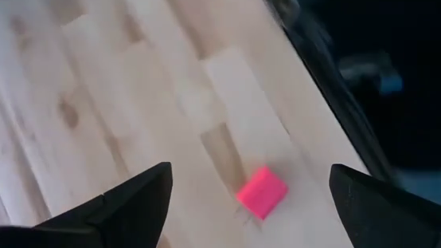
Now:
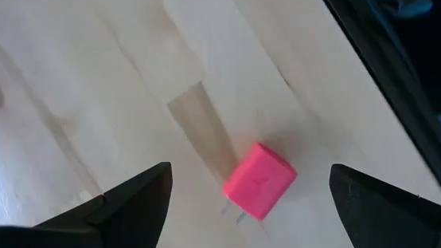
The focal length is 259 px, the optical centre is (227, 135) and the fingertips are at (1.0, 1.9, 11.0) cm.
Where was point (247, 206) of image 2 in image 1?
[253, 209]
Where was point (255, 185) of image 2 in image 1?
[261, 194]
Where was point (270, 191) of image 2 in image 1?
[271, 199]
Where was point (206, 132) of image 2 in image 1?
[225, 157]
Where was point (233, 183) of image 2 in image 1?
[245, 192]
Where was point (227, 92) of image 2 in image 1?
[243, 131]
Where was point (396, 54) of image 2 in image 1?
[360, 117]
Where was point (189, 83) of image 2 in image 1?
[216, 122]
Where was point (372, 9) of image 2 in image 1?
[341, 83]
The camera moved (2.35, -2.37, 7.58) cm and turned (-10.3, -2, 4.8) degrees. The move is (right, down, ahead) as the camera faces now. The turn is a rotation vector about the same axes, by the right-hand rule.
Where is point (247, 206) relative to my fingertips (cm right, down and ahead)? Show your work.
Match in image 1: (253, 209)
Lens distortion: small
With the camera's turn undone = (253, 209) rotated by (10.3, 2, -4.8) degrees = (265, 158)
Parallax in y = 158 - 206 = -48 px
Pixels from centre = 158 - 135 = 23 px
Depth = (focal length * move down - pixels from centre * move ahead) / parallax = (259 * (-2.37) - 23 * 7.58) / (-48) = (-613.83 - 174.34) / (-48) = -788.17 / (-48) = 16.4 cm
Right of the camera = (x - centre x) * depth / focal length = (247 - 227) * 16.4 / 259 = 1.3 cm
Down from the camera = (y - centre y) * depth / focal length = (206 - 135) * 16.4 / 259 = 4.5 cm
From the fingertips = (right, down, depth) - fingertips = (1.3, 4.5, 16.4) - (1.0, 1.9, 11.0) = (0.3, 2.6, 5.4) cm
Would closing now pinch that exact spot? no
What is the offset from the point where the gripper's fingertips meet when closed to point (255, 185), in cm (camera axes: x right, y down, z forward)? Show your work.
Match in image 1: (261, 194)
Lens distortion: small
With the camera's turn undone = (261, 194) rotated by (10.3, 2, -4.8) degrees = (272, 143)
Parallax in y = 143 - 185 = -42 px
Pixels from centre = 143 - 135 = 8 px
Depth = (focal length * move down - pixels from centre * move ahead) / parallax = (259 * (-2.37) - 8 * 7.58) / (-42) = (-613.83 - 60.64) / (-42) = -674.47 / (-42) = 16.1 cm
Right of the camera = (x - centre x) * depth / focal length = (255 - 227) * 16.1 / 259 = 1.7 cm
Down from the camera = (y - centre y) * depth / focal length = (185 - 135) * 16.1 / 259 = 3.1 cm
From the fingertips = (right, down, depth) - fingertips = (1.7, 3.1, 16.1) - (1.0, 1.9, 11.0) = (0.7, 1.2, 5.1) cm
Would closing now pinch that exact spot? no
